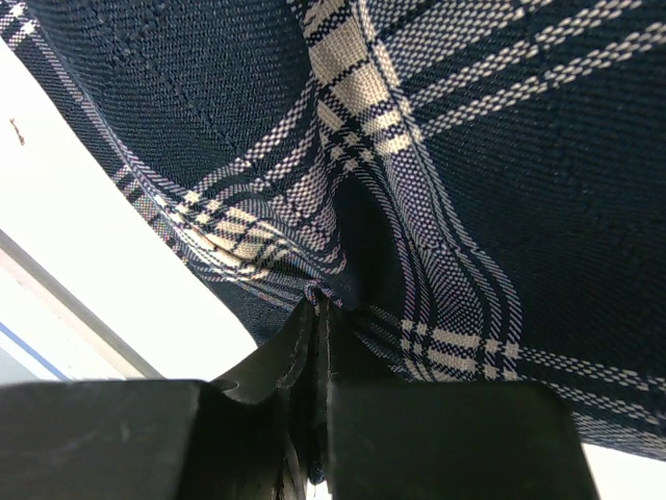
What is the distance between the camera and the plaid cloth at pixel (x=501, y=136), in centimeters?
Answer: Roughly 8.5 centimeters from the viewpoint.
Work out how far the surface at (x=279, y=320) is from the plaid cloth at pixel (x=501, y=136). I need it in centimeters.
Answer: About 9.5 centimeters apart.
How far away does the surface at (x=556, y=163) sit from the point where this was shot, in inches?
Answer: Somewhere near 3.3 inches.
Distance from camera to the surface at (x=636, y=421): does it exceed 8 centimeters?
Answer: yes
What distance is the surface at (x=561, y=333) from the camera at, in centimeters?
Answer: It's 10.3 centimeters away.
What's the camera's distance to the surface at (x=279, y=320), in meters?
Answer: Depth: 0.146 meters.
